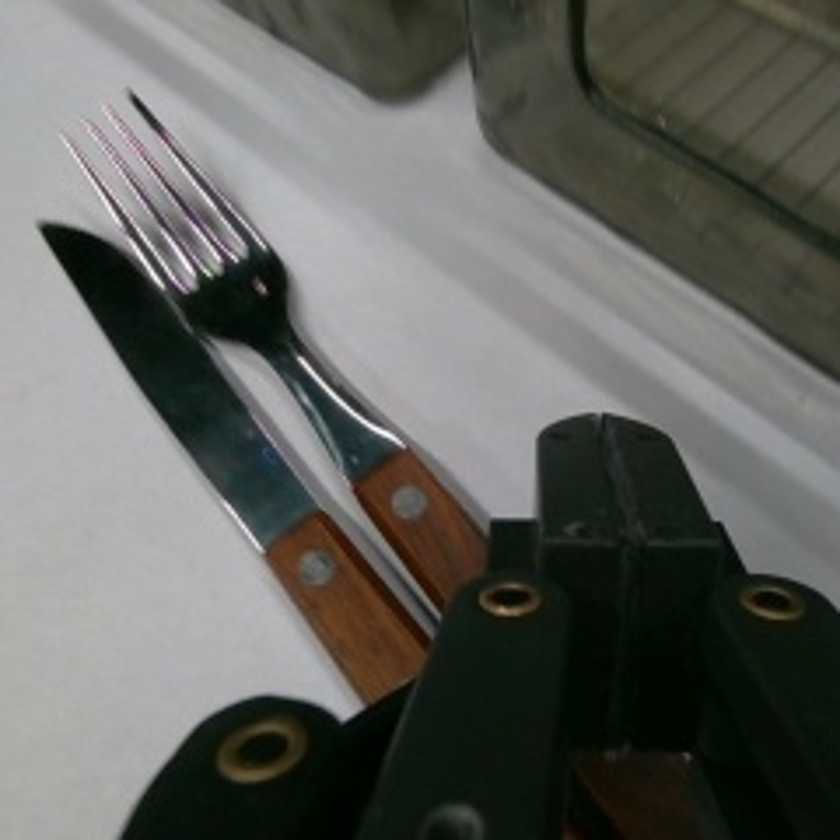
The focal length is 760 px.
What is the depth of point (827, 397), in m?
0.143
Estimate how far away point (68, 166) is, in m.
0.184
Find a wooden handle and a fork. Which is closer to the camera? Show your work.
Wooden handle: pixel (376, 638), depth ≈ 12.0 cm
Fork: pixel (204, 253), depth ≈ 16.7 cm
Depths: 12.0 < 16.7
Closer: wooden handle
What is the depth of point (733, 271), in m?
0.140
